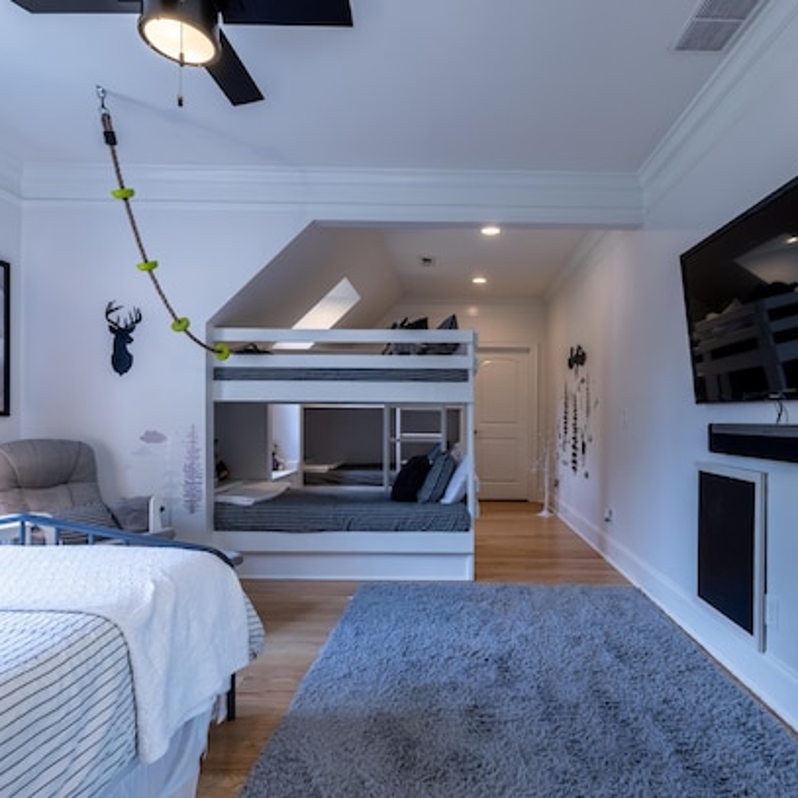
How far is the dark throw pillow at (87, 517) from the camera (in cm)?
289.6
